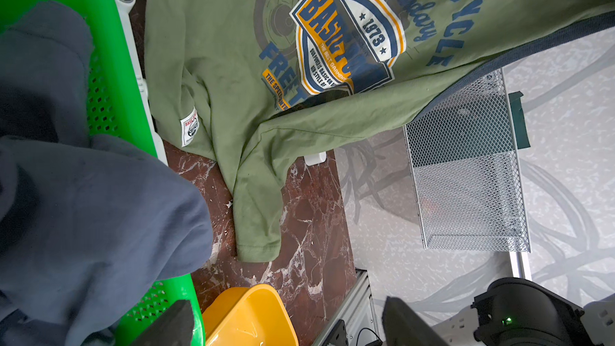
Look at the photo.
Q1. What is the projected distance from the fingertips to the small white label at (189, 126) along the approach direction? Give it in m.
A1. Close to 0.218 meters.

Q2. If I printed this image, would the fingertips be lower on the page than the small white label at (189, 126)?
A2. Yes.

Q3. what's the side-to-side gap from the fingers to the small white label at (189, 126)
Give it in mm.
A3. About 121 millimeters left, I think.

